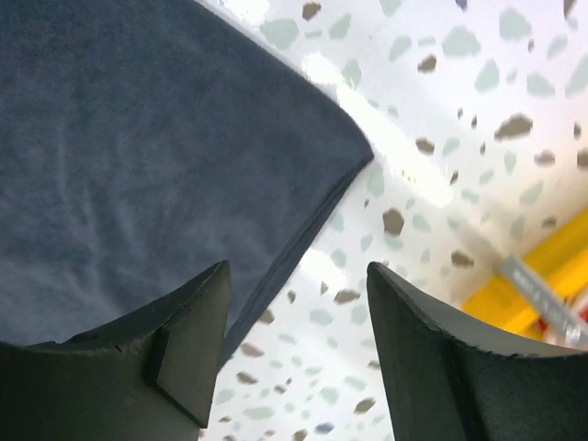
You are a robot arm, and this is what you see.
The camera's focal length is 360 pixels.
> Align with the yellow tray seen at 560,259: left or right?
right
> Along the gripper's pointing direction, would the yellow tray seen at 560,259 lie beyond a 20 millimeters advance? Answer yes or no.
Yes
